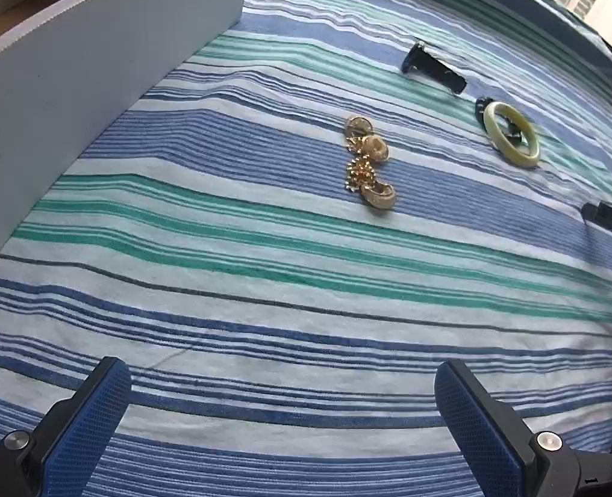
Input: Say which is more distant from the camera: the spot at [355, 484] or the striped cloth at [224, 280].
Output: The striped cloth at [224, 280] is more distant.
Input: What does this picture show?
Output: A gripper's view of a striped cloth with a gold-coloured ornament, a pale ring and a few dark items lying on it.
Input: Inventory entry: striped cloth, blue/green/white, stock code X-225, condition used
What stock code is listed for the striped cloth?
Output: X-225
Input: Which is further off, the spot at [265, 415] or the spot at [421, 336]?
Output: Probably the spot at [421, 336].
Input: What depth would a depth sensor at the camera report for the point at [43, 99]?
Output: Depth: 0.156 meters.
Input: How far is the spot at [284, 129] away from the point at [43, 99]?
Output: It's about 0.162 meters.
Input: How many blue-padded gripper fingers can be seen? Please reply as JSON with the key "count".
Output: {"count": 2}
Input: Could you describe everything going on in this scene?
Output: A striped cloth in blue, green and white covers the surface, with a gold-coloured ornament lying on it and a pale yellow-green ring and some dark objects further back. A plain pale box-like object stands at the upper left. Two gripper fingers with blue pads reach in from the bottom corners.
